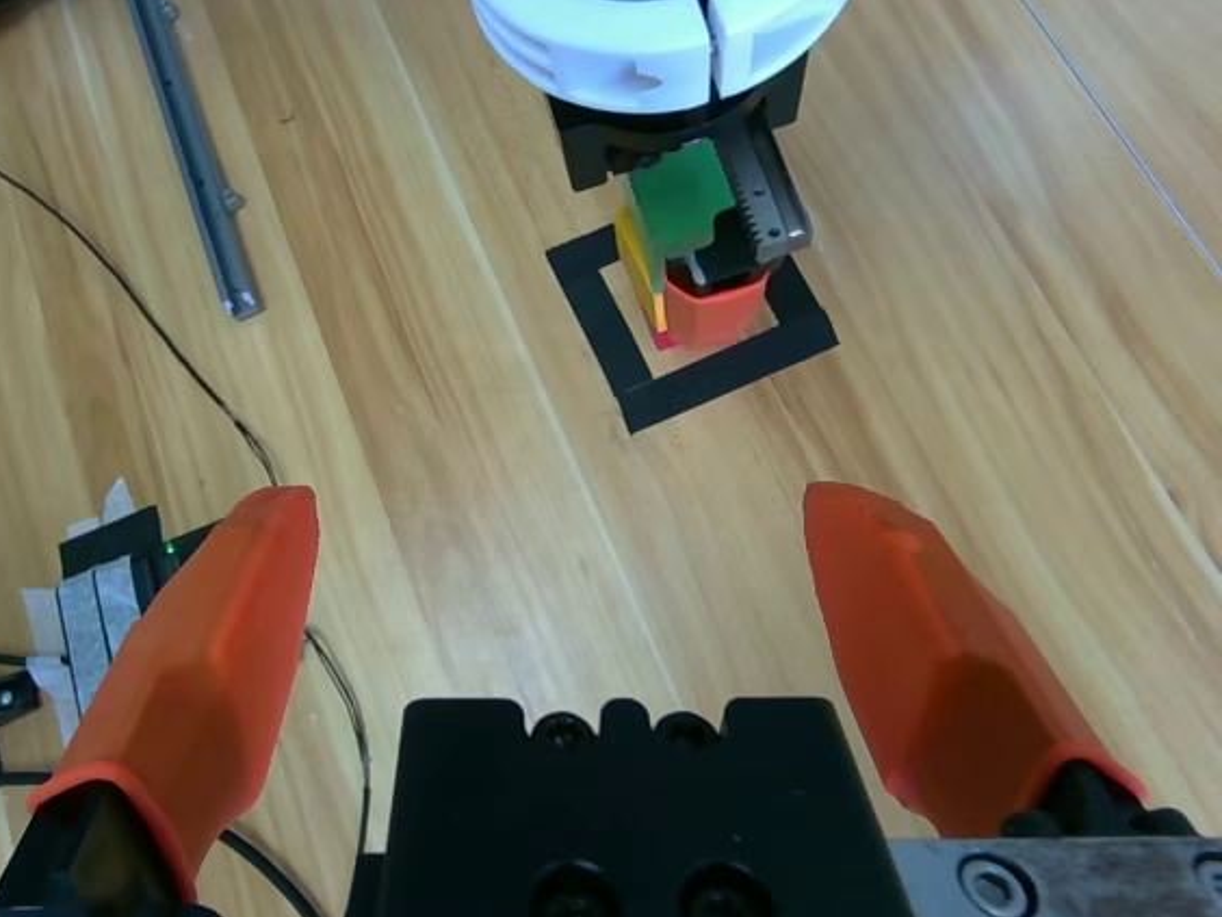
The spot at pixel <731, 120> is 18 cm above the table.
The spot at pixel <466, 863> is 31 cm above the table.
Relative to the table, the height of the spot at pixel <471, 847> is 31 cm.
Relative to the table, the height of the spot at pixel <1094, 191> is 0 cm.
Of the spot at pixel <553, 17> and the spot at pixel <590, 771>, the spot at pixel <590, 771> is higher.
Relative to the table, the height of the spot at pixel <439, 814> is 30 cm.
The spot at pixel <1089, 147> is 0 cm above the table.
